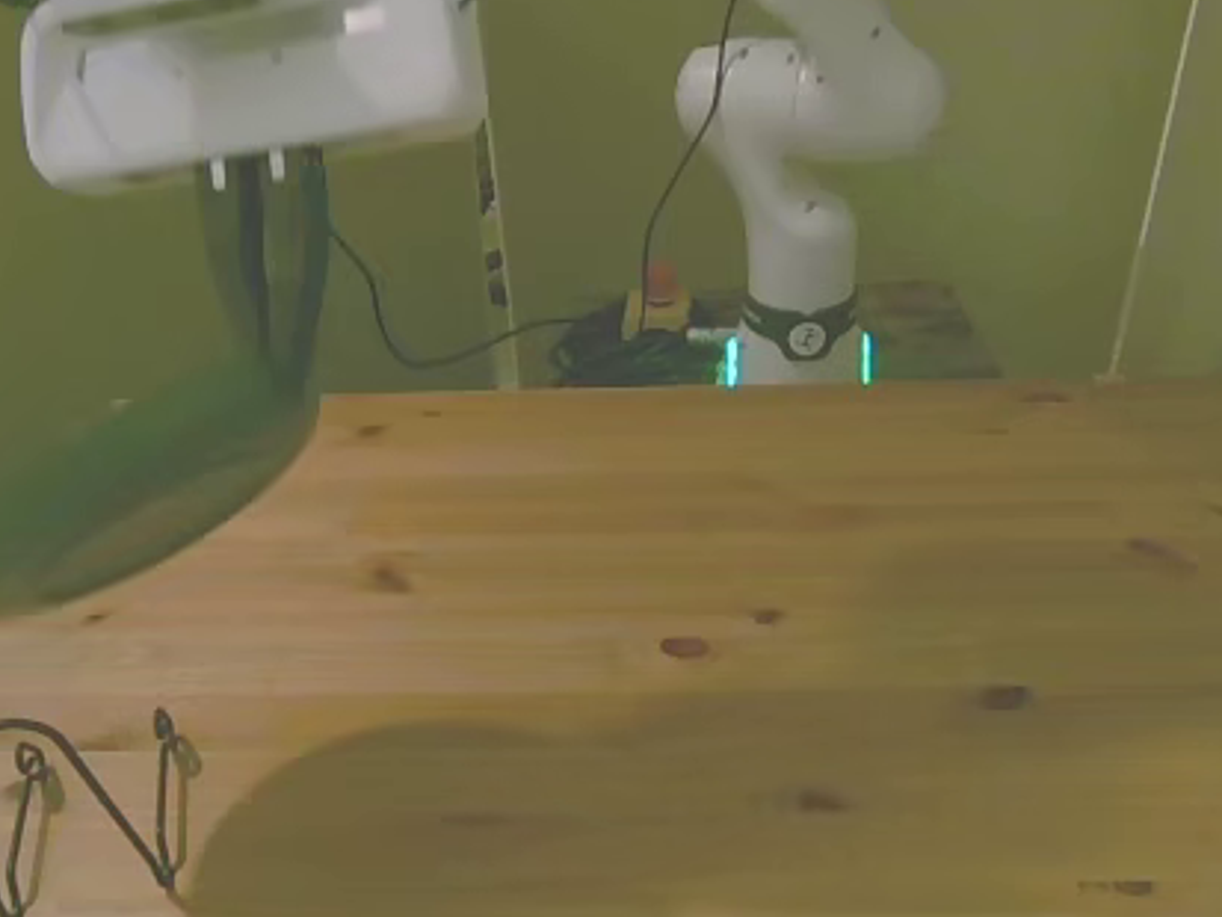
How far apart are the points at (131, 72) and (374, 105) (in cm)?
11.1
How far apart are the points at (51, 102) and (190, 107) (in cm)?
6.6
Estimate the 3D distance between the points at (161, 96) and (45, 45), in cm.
5.7
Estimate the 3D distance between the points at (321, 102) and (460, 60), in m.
0.060
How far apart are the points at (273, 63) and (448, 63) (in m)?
0.076
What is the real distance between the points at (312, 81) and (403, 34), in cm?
4.3
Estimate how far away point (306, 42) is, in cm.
46.5
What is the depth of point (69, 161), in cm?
49.9
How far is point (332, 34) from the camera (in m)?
0.462
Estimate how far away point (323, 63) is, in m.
0.463
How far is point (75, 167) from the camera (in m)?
0.508
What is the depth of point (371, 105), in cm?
46.1
